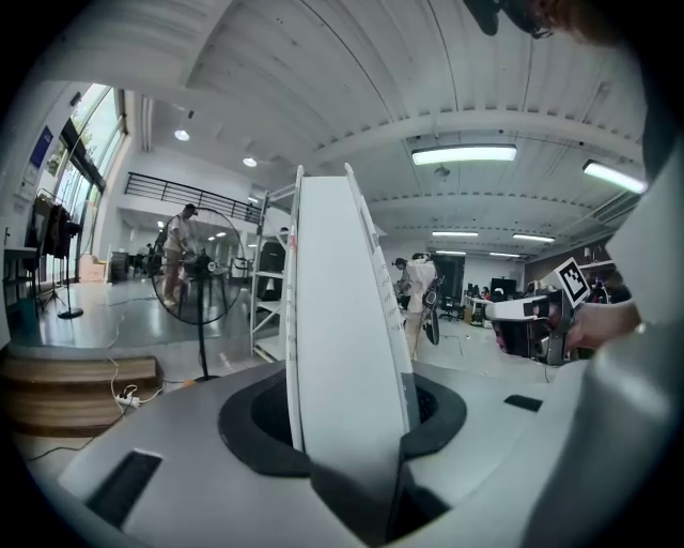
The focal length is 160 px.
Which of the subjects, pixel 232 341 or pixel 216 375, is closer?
pixel 216 375

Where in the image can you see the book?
(345, 352)

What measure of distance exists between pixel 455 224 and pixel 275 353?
17.520 feet

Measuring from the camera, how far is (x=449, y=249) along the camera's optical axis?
17.893ft

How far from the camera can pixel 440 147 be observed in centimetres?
132.2

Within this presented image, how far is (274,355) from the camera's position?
5.020 ft

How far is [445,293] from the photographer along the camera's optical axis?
5540 millimetres

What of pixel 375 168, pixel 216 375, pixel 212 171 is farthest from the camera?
pixel 212 171

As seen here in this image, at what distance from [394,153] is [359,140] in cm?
63.3

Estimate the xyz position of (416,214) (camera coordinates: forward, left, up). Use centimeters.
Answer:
(400.0, -204.9, 166.5)

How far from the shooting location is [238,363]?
1.514 metres

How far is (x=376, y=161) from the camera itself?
2.213m

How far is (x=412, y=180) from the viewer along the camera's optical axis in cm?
257.5

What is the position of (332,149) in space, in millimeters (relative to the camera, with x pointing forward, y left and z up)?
(1935, 112, 1786)

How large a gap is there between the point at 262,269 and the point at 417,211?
3.834 m

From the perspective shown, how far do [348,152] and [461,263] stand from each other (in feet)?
19.047

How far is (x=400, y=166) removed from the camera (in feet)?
7.386

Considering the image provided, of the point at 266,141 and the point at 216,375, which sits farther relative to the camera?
the point at 266,141
